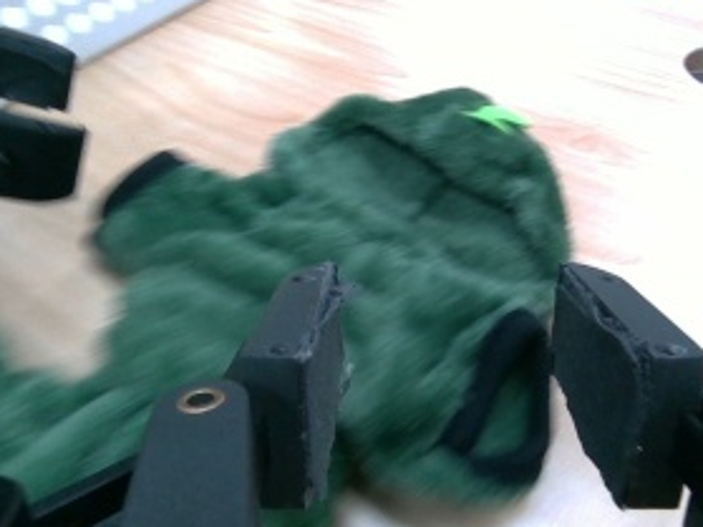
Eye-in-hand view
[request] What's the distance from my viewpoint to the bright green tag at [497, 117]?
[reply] 21.4 cm
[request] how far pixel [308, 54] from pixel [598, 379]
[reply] 31.3 cm
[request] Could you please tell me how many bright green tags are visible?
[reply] Just one
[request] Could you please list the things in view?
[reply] Green fuzzy garment, dark gripper parts, wooden surface, part of a light grey object with white spots
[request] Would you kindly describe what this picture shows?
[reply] A fuzzy dark green garment with a hood and black cuffs lies on a light wooden surface, with dark gripper fingers close to it.
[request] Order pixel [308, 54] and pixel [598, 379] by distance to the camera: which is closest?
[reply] Pixel [598, 379]
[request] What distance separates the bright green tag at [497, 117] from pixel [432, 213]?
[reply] 4.6 cm
